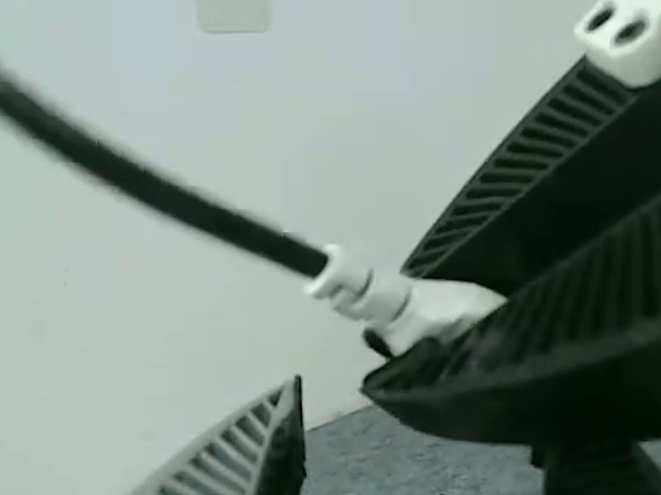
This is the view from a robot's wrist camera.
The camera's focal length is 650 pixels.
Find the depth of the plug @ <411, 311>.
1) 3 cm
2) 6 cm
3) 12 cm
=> 3
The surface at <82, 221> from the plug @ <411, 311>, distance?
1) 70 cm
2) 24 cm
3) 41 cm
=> 3
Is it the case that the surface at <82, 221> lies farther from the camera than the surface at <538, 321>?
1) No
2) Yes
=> 2
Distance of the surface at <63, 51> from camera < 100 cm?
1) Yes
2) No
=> 1
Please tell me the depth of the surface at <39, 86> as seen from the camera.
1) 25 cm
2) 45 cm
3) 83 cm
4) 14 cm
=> 2
